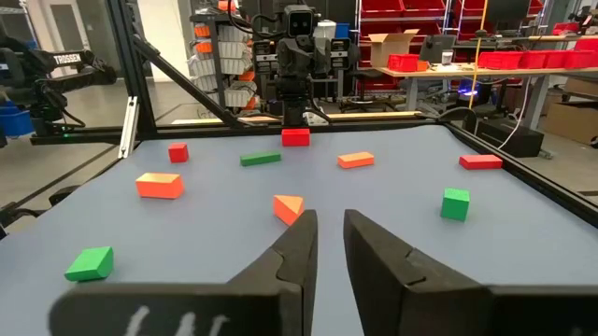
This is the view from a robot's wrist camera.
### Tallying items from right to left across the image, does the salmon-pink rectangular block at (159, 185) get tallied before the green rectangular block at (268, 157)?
No

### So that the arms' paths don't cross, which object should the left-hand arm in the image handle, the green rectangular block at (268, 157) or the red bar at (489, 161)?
The green rectangular block

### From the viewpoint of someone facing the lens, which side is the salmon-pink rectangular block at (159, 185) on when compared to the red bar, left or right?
Right

